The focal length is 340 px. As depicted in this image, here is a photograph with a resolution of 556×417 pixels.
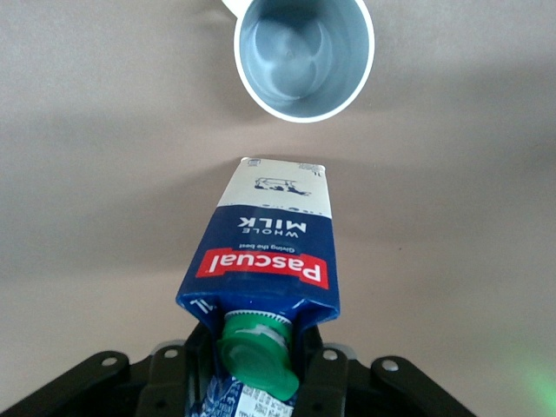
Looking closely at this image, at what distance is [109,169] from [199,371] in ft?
0.814

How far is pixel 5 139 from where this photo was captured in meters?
0.295

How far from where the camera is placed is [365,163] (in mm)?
323

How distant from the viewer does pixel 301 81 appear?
28.9cm

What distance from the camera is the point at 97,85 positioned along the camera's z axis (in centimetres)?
28.2

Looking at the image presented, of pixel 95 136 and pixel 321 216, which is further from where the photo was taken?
pixel 95 136

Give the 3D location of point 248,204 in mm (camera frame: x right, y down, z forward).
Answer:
(-18, -4, 191)

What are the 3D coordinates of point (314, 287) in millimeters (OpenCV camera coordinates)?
(13, 30, 134)

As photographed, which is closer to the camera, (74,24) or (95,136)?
(74,24)

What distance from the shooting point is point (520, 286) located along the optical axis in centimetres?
39.4

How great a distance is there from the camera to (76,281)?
358 millimetres

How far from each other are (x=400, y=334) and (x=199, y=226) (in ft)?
0.914

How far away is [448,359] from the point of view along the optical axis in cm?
43.6

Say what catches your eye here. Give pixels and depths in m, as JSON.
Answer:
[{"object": "milk", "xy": [268, 253], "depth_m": 0.150}]

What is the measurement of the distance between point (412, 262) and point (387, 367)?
11.32 inches

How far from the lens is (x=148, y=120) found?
296mm

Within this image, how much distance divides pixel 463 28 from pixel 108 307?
444 mm

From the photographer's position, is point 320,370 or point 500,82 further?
point 500,82
